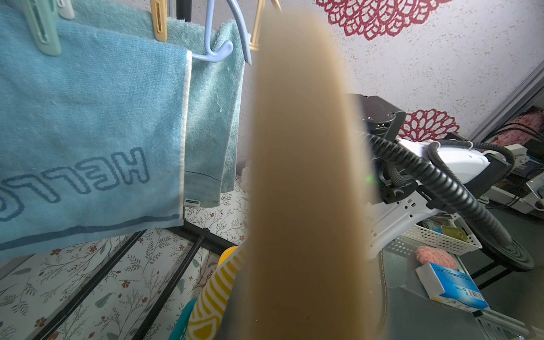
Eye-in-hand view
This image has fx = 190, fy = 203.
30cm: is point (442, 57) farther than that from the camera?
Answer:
yes
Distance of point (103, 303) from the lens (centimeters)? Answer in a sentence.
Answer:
Point (103, 303) appears at a camera distance of 40.5cm.
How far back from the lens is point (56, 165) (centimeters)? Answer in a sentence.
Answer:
Point (56, 165) lies at roughly 20.3cm from the camera.
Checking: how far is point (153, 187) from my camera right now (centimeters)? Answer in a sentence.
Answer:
Along the camera's viewing axis, point (153, 187) is 25.9cm out.
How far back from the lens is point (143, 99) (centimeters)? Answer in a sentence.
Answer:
From where the picture was taken, point (143, 99) is about 19.8cm away.
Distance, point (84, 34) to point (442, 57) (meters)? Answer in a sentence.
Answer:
Going straight from point (84, 34) to point (442, 57) covers 0.743m.
